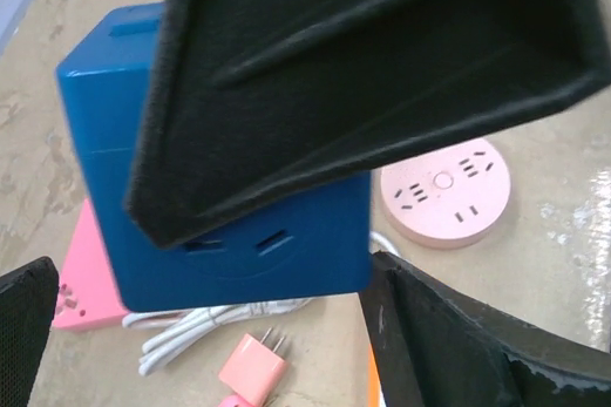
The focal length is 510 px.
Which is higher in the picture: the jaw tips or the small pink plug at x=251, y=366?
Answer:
the jaw tips
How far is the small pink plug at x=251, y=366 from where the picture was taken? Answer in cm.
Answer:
approximately 39.6 cm
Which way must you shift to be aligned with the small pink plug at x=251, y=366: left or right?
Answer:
right
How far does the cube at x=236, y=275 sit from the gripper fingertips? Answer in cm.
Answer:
approximately 4.1 cm
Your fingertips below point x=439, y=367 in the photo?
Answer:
no
